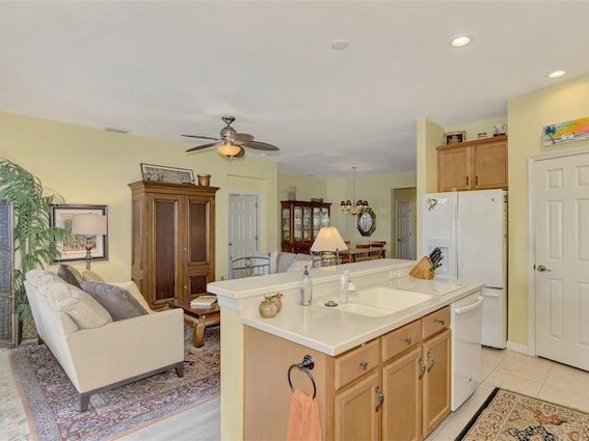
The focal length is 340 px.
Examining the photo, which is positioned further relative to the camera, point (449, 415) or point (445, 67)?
point (445, 67)

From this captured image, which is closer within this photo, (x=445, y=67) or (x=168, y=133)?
(x=445, y=67)

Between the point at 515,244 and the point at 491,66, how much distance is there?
5.97 ft

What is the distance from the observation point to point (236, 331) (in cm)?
187

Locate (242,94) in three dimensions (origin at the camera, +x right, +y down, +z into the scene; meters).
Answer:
(-0.52, -1.27, 3.41)

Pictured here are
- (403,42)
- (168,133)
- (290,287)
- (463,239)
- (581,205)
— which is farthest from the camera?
(168,133)

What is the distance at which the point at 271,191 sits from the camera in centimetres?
670

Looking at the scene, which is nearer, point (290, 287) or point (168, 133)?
point (290, 287)

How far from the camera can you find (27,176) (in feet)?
12.8

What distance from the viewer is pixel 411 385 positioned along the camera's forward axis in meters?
1.85

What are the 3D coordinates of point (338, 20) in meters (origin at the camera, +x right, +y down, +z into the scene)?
(0.28, -1.29, 2.15)

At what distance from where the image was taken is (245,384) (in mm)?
1832

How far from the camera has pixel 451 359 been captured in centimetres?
220

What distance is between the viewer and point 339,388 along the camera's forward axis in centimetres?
143

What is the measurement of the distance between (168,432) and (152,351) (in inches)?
26.8

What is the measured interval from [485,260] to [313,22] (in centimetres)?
294

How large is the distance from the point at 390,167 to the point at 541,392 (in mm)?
5559

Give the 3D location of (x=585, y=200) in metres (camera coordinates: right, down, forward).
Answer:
(2.61, -0.18, 2.94)

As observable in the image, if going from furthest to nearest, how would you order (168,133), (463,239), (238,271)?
(238,271)
(168,133)
(463,239)

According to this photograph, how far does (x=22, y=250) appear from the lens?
3911 mm

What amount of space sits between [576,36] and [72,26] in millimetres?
3444

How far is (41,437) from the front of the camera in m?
2.16

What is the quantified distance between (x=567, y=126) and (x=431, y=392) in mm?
2749
